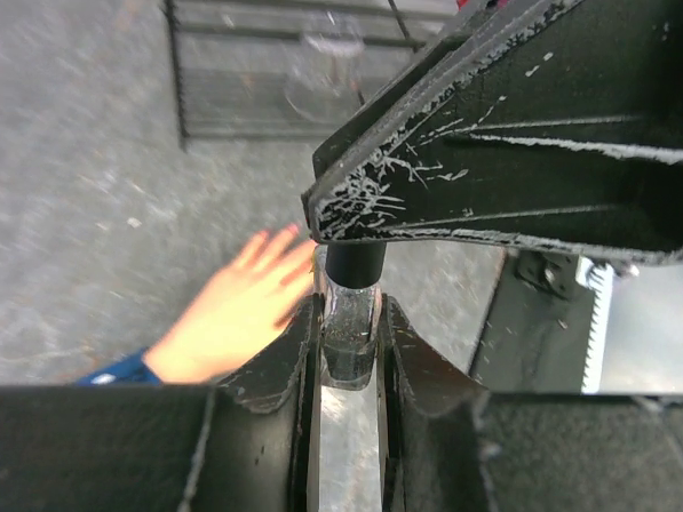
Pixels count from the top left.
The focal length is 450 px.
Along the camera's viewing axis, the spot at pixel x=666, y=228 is 93 millimetres out.
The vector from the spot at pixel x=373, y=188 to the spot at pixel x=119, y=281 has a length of 371 millimetres.
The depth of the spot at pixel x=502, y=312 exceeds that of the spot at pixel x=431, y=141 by 375 millimetres.
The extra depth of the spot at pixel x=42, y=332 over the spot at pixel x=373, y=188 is 275 millimetres.
